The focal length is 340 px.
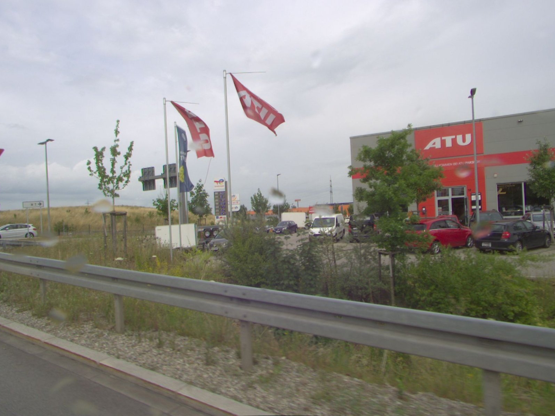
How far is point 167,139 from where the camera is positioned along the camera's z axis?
54.2 feet

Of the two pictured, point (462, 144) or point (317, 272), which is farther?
point (462, 144)

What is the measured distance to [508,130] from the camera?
2899cm

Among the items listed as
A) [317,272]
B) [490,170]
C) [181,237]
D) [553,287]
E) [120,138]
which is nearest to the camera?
[317,272]

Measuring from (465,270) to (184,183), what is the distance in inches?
670

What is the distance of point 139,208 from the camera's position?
74201 mm

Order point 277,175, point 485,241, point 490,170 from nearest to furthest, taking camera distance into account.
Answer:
point 485,241 < point 490,170 < point 277,175

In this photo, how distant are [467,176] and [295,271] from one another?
2855 centimetres

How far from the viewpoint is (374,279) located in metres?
9.76

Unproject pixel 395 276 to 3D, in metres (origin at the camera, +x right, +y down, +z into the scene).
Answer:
(3.38, 1.89, 9.74)

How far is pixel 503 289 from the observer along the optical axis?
8154mm

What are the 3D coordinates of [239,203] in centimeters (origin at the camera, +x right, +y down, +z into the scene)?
(-425, -47, 3834)

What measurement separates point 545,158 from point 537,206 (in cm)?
1713

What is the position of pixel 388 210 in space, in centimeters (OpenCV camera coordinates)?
(327, 7, 1007)

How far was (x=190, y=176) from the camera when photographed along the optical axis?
73.0ft

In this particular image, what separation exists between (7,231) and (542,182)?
140ft

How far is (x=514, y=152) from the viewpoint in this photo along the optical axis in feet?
94.5

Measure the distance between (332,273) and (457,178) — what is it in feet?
81.7

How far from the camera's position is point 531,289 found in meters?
8.68

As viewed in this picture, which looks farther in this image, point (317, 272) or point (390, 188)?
point (390, 188)

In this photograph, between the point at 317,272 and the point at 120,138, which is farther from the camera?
the point at 120,138

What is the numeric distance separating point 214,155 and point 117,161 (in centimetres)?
577

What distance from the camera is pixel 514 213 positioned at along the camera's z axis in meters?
32.0
